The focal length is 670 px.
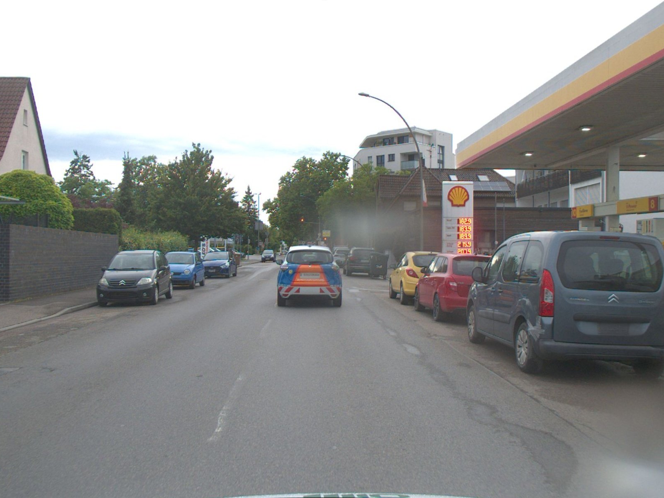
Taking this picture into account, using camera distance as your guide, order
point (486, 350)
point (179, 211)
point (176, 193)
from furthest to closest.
point (176, 193) → point (179, 211) → point (486, 350)

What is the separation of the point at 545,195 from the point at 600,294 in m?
50.0

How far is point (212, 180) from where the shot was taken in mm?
50534

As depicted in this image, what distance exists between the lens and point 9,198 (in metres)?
22.7

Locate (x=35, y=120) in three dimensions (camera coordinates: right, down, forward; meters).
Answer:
(-17.68, -7.30, 39.71)

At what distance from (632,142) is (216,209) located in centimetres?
3271

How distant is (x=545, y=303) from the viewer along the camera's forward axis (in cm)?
814

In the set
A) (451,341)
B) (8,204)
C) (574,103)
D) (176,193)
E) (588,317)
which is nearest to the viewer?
(588,317)

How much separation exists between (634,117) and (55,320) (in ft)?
55.1

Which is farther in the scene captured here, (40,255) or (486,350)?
(40,255)

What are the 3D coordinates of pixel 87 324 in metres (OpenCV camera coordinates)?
(-5.20, 1.52, 14.18)

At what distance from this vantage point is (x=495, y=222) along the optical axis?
40.5m

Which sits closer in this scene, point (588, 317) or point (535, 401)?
point (535, 401)

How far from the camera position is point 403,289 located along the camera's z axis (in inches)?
749

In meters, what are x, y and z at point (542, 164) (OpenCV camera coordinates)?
(9.47, -3.64, 30.31)

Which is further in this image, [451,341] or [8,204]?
[8,204]

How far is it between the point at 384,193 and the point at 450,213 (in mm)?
28266

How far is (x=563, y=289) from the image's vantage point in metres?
8.09

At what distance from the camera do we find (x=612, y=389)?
25.4 ft

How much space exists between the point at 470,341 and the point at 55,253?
14.6 metres

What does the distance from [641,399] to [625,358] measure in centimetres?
87

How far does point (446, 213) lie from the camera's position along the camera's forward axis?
37.5 m

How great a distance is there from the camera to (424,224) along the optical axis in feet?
132
